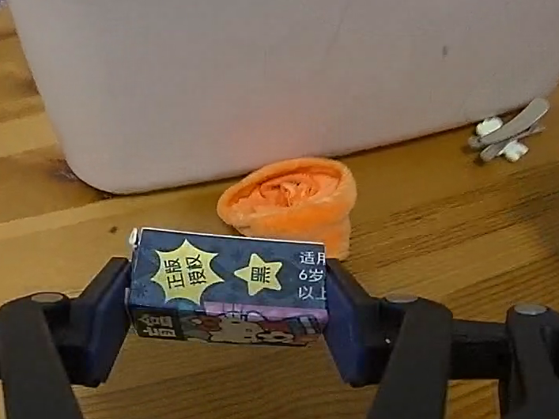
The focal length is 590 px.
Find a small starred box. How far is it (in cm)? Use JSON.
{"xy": [192, 286], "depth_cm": 13.6}
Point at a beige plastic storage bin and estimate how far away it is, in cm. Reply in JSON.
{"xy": [223, 5], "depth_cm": 19.7}
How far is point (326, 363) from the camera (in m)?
0.204
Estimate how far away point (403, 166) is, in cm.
27.6
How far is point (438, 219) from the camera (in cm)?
25.0
